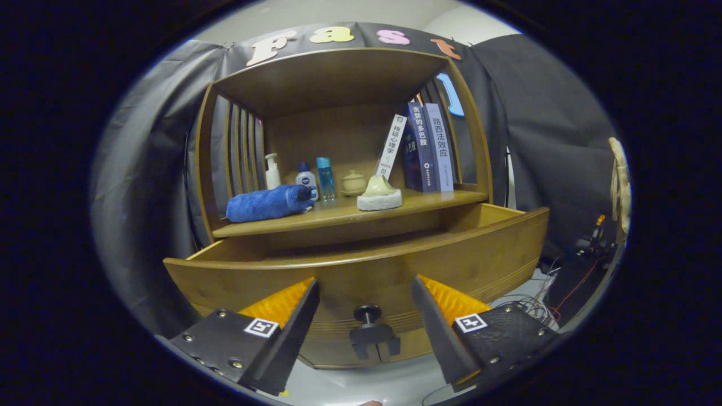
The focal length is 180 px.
### How much distance separates the camera from the point at column 483, row 320? Report lengths in cm. Answer in JSON.
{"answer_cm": 6.2}

### Estimate depth: the point at column 403, row 193. Report lengths in cm. Answer in JSON.
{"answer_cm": 46.6}

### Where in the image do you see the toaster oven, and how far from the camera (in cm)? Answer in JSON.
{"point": null, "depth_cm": null}

### Give the pixel coordinates of the rolled blue towel. Answer in JSON.
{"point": [267, 203]}

### What is the true 3D distance from the little lidded pot at column 353, row 182 to the point at column 500, row 171? Report lengths in cm. Answer in JSON.
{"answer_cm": 87.2}

